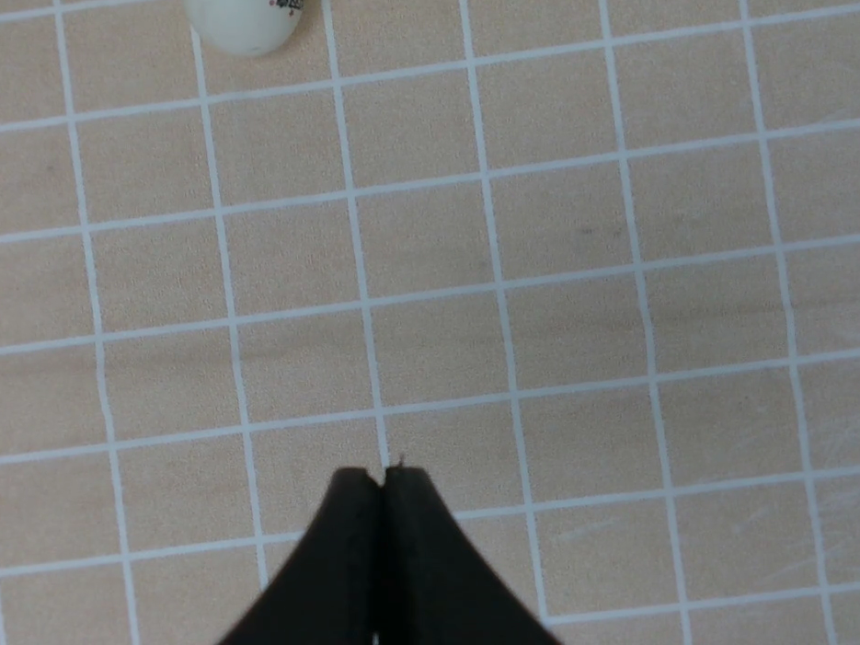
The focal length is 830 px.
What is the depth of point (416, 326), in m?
0.292
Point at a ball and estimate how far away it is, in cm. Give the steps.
Pixel: (242, 13)
Opposite edges: (189, 19), (299, 19)
Span in the image = 299 - 189 = 110 px
Actual span ≈ 3.6 cm
Distance = focal length · actual span / span in the image = 830 · 3.6 / 110 = 27.2 cm
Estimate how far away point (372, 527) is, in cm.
9.7
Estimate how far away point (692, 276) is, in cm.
28.9
